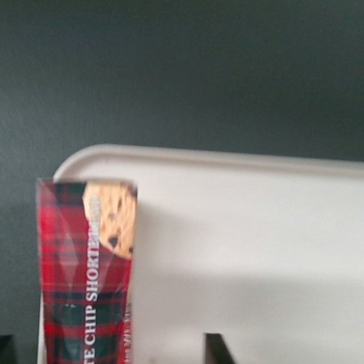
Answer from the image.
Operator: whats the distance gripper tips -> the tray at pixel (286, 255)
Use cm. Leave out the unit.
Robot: 14.3
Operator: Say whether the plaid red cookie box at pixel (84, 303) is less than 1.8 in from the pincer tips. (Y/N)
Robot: Y.
